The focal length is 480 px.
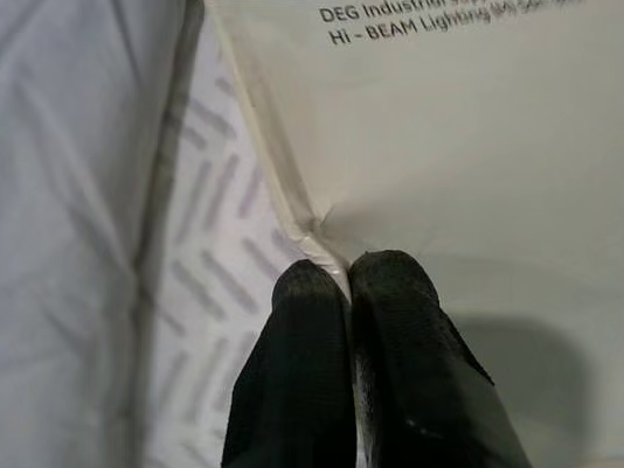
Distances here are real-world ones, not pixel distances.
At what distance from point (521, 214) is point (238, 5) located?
0.321 ft

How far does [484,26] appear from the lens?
0.443 feet

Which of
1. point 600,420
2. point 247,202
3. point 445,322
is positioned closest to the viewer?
point 445,322

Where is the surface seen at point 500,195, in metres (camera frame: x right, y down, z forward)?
(0.048, -0.010, 0.121)

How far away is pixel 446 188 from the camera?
120 millimetres

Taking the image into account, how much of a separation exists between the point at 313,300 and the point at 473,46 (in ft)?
0.322

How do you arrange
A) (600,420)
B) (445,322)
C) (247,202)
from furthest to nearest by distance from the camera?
(247,202), (600,420), (445,322)

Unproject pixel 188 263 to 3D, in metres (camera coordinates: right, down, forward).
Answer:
(-0.046, 0.011, 0.176)

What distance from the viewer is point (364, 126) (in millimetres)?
125

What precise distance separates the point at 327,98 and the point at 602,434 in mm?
113

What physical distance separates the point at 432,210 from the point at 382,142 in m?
0.022

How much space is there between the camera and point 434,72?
0.130 m

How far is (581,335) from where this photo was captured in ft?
0.385

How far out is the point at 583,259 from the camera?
0.119m

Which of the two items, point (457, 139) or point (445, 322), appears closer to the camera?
point (445, 322)

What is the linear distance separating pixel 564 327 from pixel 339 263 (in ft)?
0.220

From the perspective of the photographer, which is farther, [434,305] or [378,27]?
[378,27]

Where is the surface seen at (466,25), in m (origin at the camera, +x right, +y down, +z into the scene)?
(0.044, -0.060, 0.134)

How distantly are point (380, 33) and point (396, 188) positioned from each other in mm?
46

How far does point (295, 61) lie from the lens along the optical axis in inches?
5.13

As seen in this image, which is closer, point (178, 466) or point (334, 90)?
point (334, 90)

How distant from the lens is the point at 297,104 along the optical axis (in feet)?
0.428

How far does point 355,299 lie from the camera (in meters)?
0.082
